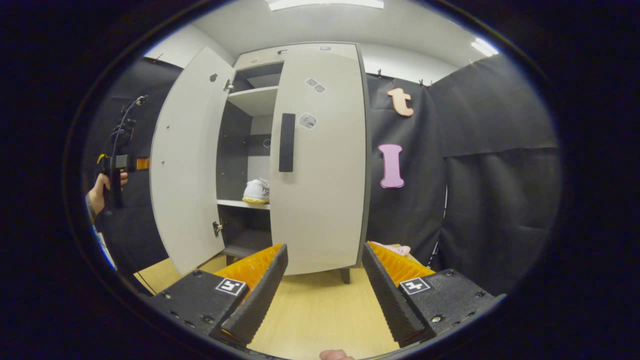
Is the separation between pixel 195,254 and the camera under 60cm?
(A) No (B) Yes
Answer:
B
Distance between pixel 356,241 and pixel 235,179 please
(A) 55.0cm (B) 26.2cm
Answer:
A
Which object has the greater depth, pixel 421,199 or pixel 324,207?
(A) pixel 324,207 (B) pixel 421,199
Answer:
B
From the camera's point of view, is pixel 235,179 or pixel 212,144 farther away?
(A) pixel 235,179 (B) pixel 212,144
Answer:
A
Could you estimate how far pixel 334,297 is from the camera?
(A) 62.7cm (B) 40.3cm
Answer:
B
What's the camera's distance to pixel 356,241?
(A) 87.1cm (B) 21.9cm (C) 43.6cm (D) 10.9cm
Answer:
C
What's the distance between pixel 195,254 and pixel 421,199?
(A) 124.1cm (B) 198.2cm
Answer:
A
